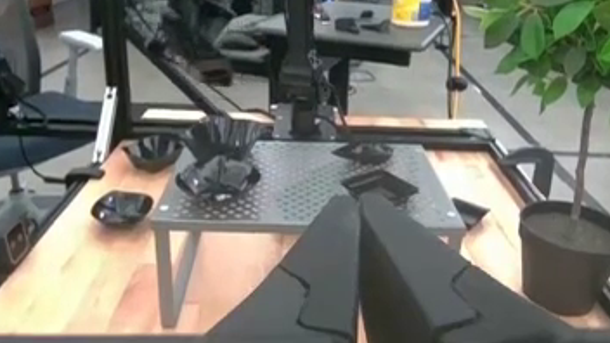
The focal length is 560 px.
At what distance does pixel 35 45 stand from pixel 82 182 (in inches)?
64.71

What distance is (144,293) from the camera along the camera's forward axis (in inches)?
26.74

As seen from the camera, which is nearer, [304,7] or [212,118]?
[212,118]

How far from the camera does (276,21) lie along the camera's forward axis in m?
1.55

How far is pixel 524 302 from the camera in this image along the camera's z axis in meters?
0.07

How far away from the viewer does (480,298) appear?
2.66 inches

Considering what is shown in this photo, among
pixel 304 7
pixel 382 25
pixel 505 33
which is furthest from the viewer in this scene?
pixel 382 25

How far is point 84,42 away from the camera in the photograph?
6.857 feet

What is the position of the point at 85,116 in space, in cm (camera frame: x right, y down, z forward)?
(-44.3, -11.1, 113.1)

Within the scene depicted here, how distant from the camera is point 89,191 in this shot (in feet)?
2.96

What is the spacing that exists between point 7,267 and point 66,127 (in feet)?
1.55

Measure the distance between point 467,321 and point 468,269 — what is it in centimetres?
1.3

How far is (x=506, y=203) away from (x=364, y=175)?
0.37 meters

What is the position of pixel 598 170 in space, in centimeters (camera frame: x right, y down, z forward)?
(156.7, -0.6, 299.8)

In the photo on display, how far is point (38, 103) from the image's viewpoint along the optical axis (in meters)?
1.19

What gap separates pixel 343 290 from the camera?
69 mm

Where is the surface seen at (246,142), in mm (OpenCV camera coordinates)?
(-70, -35, 684)

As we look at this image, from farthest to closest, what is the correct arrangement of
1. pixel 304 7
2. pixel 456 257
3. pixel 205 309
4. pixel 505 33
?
pixel 304 7 → pixel 205 309 → pixel 505 33 → pixel 456 257

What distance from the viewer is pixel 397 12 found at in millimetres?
1518

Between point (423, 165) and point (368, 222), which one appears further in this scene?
point (423, 165)

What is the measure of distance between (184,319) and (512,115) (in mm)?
3426

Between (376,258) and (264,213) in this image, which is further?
(264,213)

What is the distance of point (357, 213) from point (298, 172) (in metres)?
0.58
